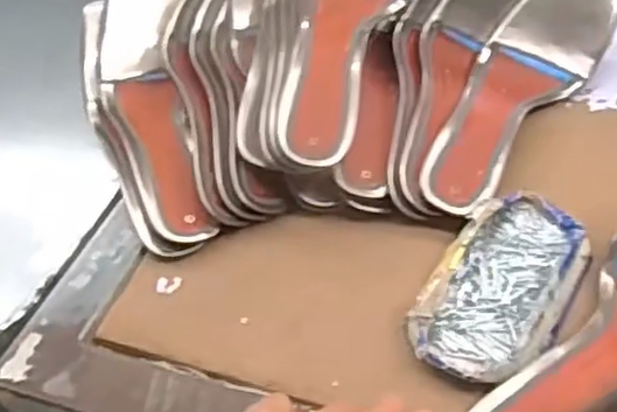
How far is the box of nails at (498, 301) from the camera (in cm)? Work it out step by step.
Edges: (551, 203), (448, 376)
Real size ≈ 12.1 cm
Size in pixels = √((551 − 448)² + (376 − 203)²) = 201 px
Focal length ≈ 760 px
Distance from the camera = focal length × real size ÷ size in pixels = 760 × 12.1 ÷ 201 = 45.8 cm
